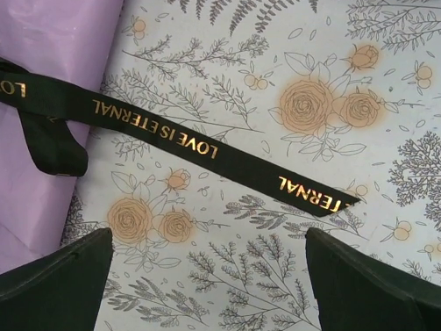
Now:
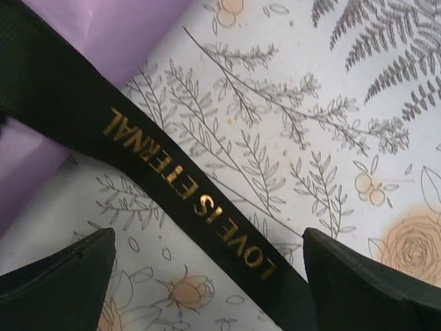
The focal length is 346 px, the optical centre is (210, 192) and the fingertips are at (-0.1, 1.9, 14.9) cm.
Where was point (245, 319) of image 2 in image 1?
[213, 184]
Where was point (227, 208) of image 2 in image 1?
[177, 128]
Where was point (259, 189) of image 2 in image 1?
[191, 110]
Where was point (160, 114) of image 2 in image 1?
[127, 97]
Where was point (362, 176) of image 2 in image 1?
[247, 77]
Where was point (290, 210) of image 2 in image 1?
[213, 114]
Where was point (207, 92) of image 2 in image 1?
[145, 75]
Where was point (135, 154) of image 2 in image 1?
[119, 120]
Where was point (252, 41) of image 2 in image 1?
[157, 38]
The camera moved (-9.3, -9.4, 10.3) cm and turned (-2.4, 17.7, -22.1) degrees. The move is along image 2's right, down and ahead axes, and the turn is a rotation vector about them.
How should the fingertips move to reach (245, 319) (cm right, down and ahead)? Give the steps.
In image 1: (213, 184)
Lens distortion: small
Corrected for the turn = (213, 184) rotated by (2.4, -17.7, 22.1) degrees = (111, 150)
Shift in y = 150 − 319 = -169 px
Pixels from centre = 150 − 192 = -42 px
Depth = (focal length × move down − pixels from centre × move ahead) / shift = (346 × (-9.4) − (-42) × 10.3) / (-169) = (-3252.4 − (-432.6)) / (-169) = -2819.8 / (-169) = 16.7 cm
Right of the camera = (x − centre x) × depth / focal length = (245 − 210) × 16.7 / 346 = 1.7 cm
Down from the camera = (y − centre y) × depth / focal length = (319 − 192) × 16.7 / 346 = 6.1 cm
Offset = (right, down, depth) − fingertips = (1.7, 6.1, 16.7) − (-0.1, 1.9, 14.9) = (1.8, 4.2, 1.8) cm
Between the fingers? no
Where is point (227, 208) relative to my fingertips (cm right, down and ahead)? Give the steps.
In image 1: (177, 128)
Lens distortion: small
Corrected for the turn = (177, 128) rotated by (2.4, -17.7, 22.1) degrees = (97, 78)
Shift in x = 97 − 227 = -130 px
Pixels from centre = 97 − 210 = -113 px
Depth = (focal length × move right − pixels from centre × move ahead) / shift = (346 × (-9.3) − (-113) × 10.3) / (-130) = (-3217.8 − (-1163.9)) / (-130) = -2053.9 / (-130) = 15.8 cm
Right of the camera = (x − centre x) × depth / focal length = (227 − 210) × 15.8 / 346 = 0.8 cm
Down from the camera = (y − centre y) × depth / focal length = (208 − 192) × 15.8 / 346 = 0.7 cm
Offset = (right, down, depth) − fingertips = (0.8, 0.7, 15.8) − (-0.1, 1.9, 14.9) = (0.9, -1.2, 0.9) cm
Between the fingers? maybe
